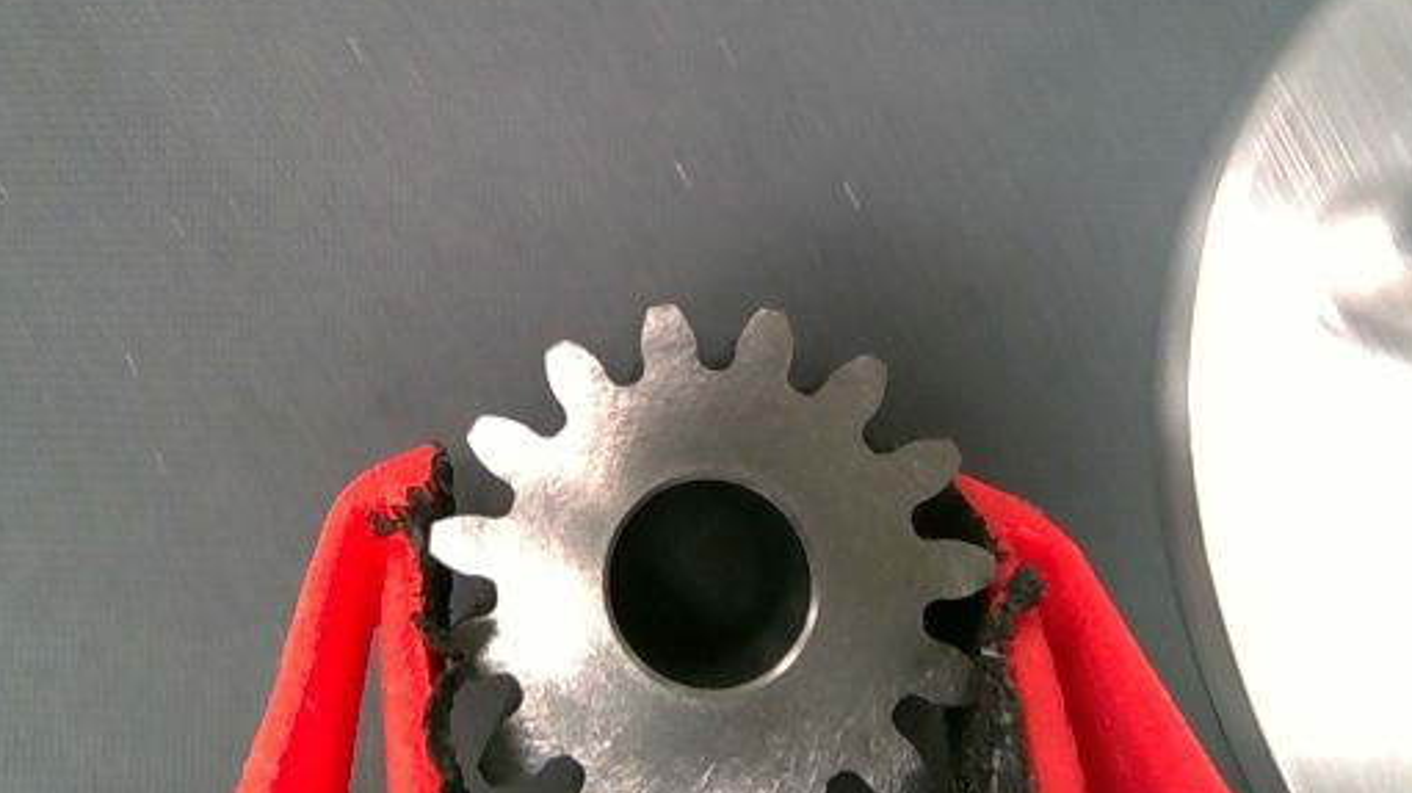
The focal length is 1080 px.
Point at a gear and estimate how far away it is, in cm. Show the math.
Location: (714, 573)
Edges: (469, 653), (947, 538)
Span in the image = sqrt((947 - 469)^2 + (653 - 538)^2) = 492 px
Actual span: about 3.6 cm
Distance = focal length * actual span / span in the image = 1080 * 3.6 / 492 = 7.9 cm
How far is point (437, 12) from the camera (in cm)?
10.9
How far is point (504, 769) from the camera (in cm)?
7.3
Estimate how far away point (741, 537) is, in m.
0.086
